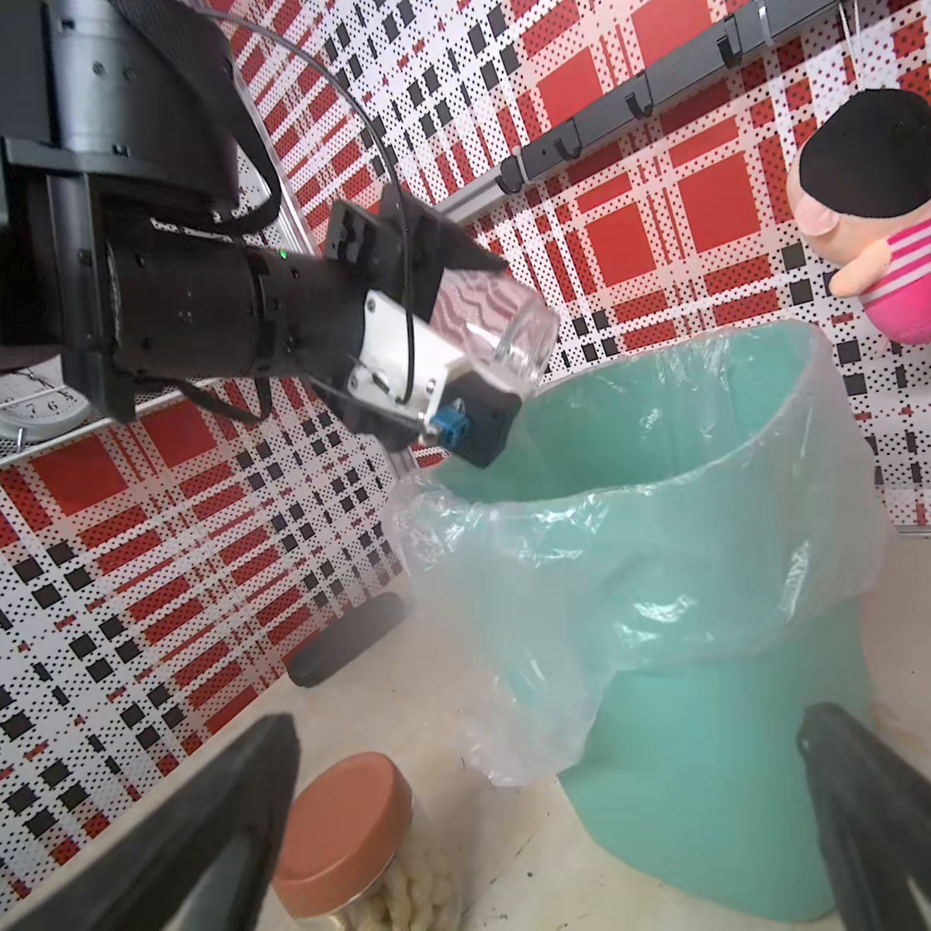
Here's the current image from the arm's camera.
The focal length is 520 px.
Shift the hand to face the terracotta brown lid at (350, 812): how much over and up or down (cm)? Return JSON. Count right and down as positive. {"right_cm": -11.7, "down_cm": 22.6}
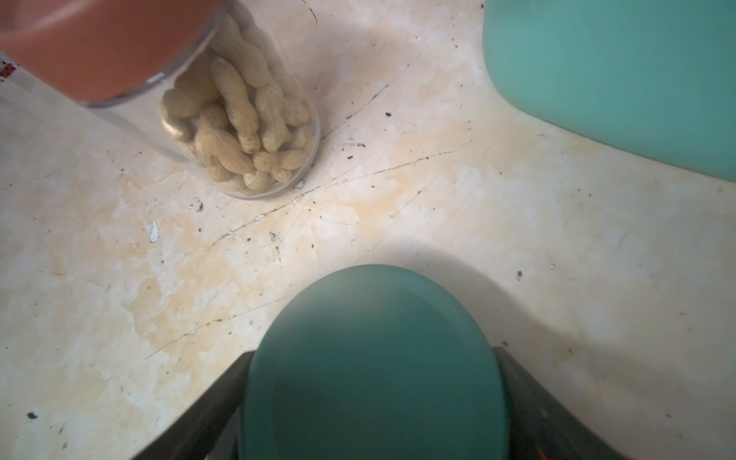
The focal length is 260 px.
Shift the hand to face the teal bin at (622, 71): how much over and up or down (cm)? Return JSON. Count right and down as positive. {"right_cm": 9.6, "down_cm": -9.4}
